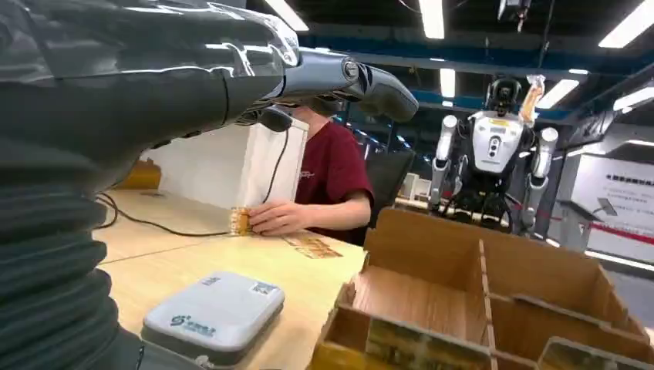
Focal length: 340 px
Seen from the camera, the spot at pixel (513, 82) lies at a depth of 1947 millimetres.
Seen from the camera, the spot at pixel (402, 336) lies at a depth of 165 millimetres.
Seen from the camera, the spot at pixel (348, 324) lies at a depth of 204 millimetres.
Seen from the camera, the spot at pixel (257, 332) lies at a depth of 278 millimetres.
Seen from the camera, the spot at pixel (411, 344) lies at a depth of 165 millimetres.
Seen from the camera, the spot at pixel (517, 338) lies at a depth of 229 millimetres.
